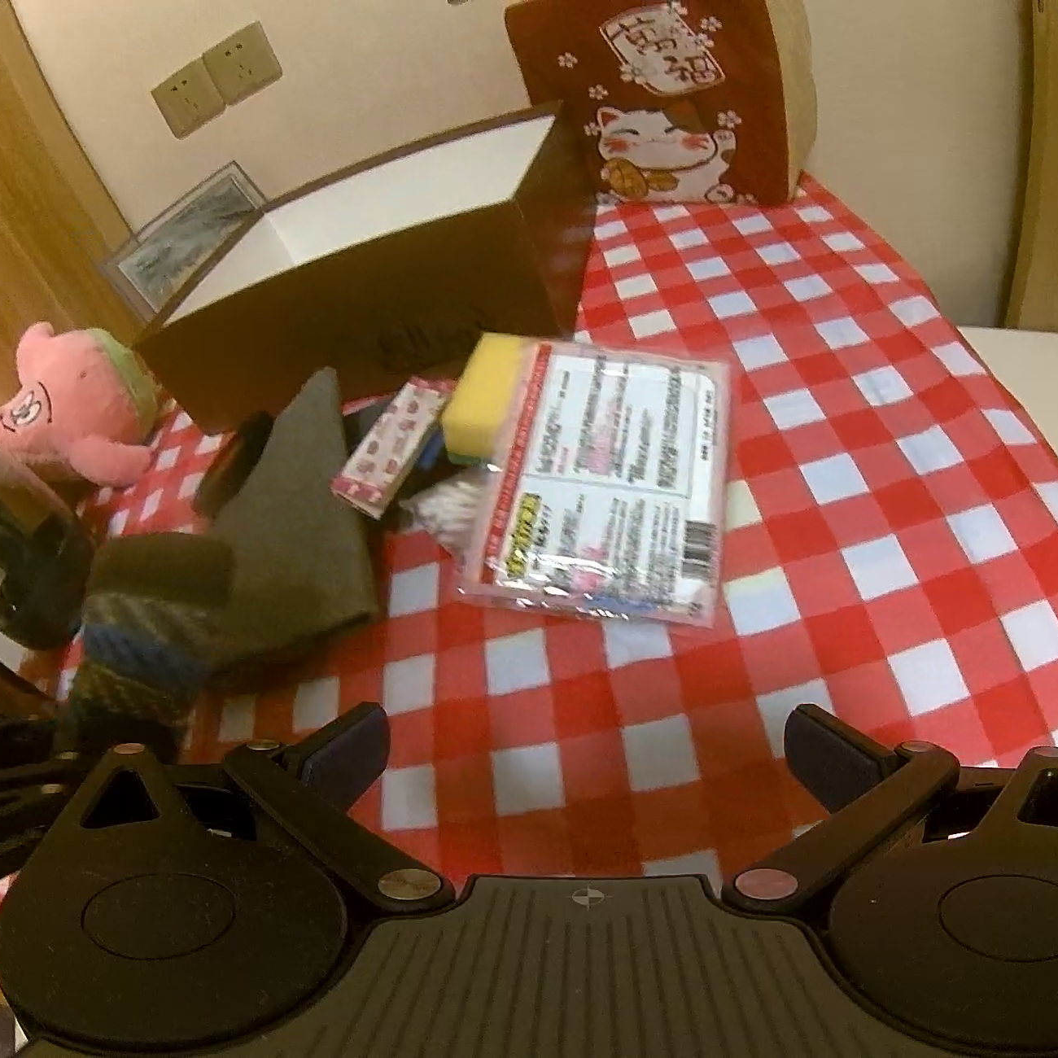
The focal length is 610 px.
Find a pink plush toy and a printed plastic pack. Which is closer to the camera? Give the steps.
Pink plush toy: pixel (84, 409), depth ≈ 40.7 cm
Printed plastic pack: pixel (604, 497), depth ≈ 26.6 cm
Comparison: 26.6 < 40.7
Closer to the camera: printed plastic pack
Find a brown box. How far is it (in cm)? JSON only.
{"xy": [378, 273], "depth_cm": 32.9}
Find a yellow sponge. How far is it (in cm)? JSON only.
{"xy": [473, 417], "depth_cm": 29.0}
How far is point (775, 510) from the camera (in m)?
0.281
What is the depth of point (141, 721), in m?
0.189
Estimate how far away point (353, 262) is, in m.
0.320
